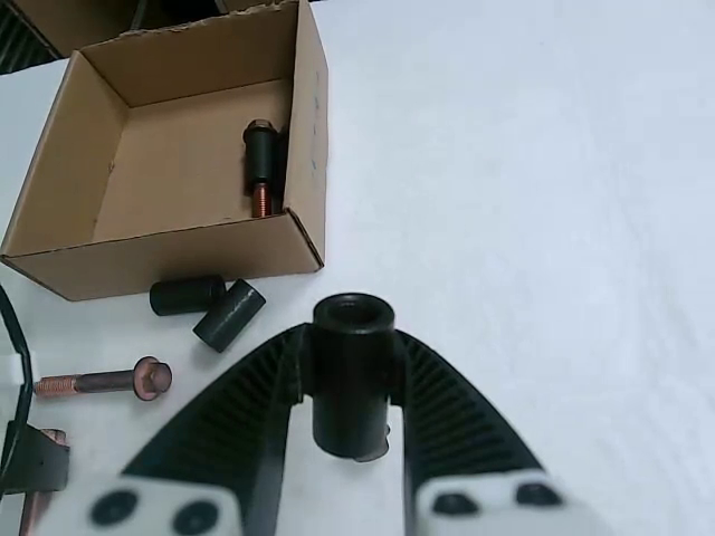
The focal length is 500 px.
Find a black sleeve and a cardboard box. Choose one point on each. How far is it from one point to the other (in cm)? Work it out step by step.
Black sleeve: pixel (354, 374), depth: about 12.5 cm
Cardboard box: pixel (169, 262), depth: about 25.0 cm
Offset in the image plane: about 9.9 cm
Depth offset = 25.0 - 12.5 = 12.5 cm
Distance = sqrt(offset in the image plane^2 + depth offset^2) = sqrt(9.9^2 + 12.5^2) = 15.9 cm
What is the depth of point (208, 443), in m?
0.089
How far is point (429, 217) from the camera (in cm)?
26.4
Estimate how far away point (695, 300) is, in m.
0.214
